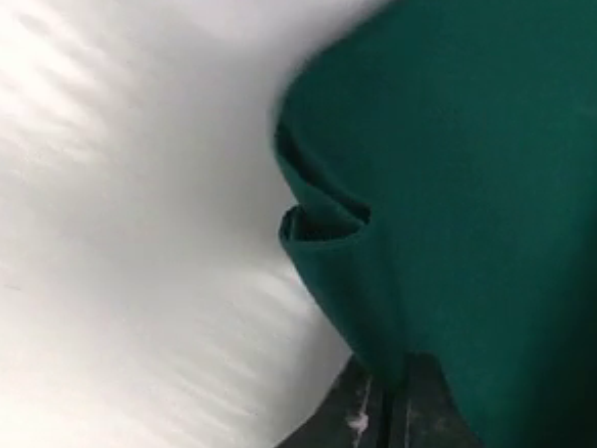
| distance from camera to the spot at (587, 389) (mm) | 176 |
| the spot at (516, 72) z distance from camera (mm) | 139 |
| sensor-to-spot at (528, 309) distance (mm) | 163 |
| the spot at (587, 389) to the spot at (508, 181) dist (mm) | 60 |
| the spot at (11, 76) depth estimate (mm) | 140 |
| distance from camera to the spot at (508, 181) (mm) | 149 |
